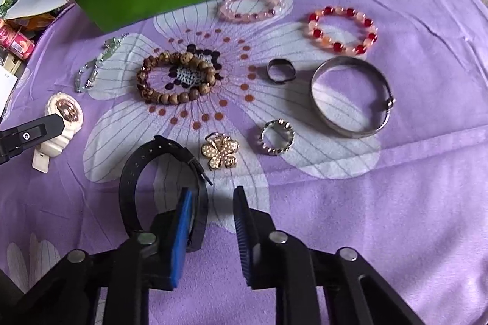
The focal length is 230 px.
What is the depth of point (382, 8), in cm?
14.8
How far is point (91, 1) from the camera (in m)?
0.21
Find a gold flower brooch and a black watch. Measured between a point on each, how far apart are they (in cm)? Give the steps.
Gold flower brooch: pixel (219, 151), depth ≈ 13.5 cm
Black watch: pixel (155, 179), depth ≈ 15.4 cm
Offset in the image plane ≈ 4.8 cm
Depth offset = 15.4 - 13.5 = 1.9 cm
Total distance = √(offset in the image plane² + depth offset²) = √(4.8² + 1.9²) = 5.2 cm
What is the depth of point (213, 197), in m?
0.14
